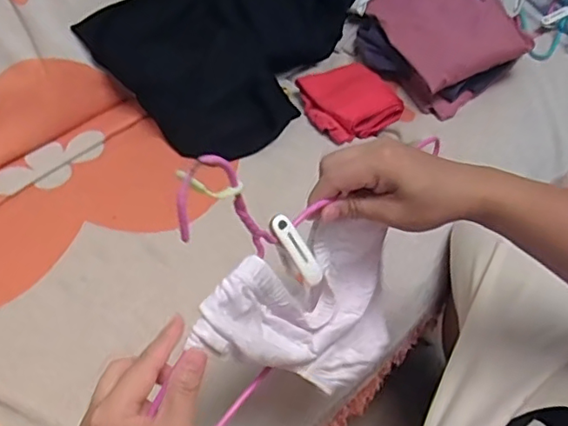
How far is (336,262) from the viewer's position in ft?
1.722

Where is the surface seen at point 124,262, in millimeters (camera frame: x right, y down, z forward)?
(-199, 61, 736)

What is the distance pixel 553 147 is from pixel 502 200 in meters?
0.513

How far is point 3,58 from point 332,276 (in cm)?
60.6

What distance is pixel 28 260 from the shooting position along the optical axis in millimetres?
813

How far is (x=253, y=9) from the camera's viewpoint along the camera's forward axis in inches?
37.20

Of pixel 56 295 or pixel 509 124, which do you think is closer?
pixel 56 295

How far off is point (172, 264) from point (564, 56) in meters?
0.663

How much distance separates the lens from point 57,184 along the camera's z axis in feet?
2.791

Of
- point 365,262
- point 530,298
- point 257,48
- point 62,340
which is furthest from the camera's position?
point 257,48

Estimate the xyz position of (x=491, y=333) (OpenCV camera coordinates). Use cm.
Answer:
(21.5, 12.5, 61.0)

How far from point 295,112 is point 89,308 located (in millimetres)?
395

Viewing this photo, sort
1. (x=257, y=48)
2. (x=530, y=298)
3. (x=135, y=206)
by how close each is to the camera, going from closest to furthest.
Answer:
(x=530, y=298), (x=135, y=206), (x=257, y=48)

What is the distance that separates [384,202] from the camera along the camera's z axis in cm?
44.7

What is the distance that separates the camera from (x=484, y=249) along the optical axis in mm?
655

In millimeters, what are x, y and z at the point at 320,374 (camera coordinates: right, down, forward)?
(33, 144, 526)

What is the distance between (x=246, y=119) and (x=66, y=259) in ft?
1.035

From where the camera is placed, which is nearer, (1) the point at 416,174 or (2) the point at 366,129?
(1) the point at 416,174

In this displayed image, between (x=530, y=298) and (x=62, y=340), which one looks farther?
(x=62, y=340)

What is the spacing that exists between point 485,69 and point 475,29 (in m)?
0.066

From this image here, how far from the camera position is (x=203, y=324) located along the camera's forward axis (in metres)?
0.409

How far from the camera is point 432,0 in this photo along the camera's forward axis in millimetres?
872

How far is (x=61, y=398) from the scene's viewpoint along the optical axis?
0.629m
